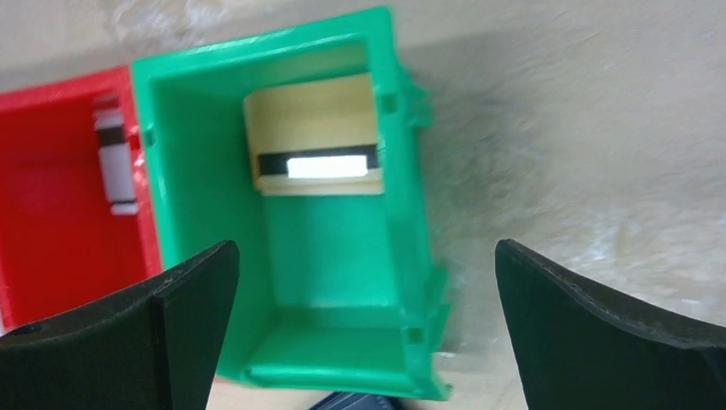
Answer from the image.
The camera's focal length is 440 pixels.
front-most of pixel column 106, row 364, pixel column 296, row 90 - pixel column 106, row 364
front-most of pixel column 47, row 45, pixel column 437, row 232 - pixel column 437, row 232
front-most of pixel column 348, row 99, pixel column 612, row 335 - pixel column 612, row 335
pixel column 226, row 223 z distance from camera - 23 centimetres
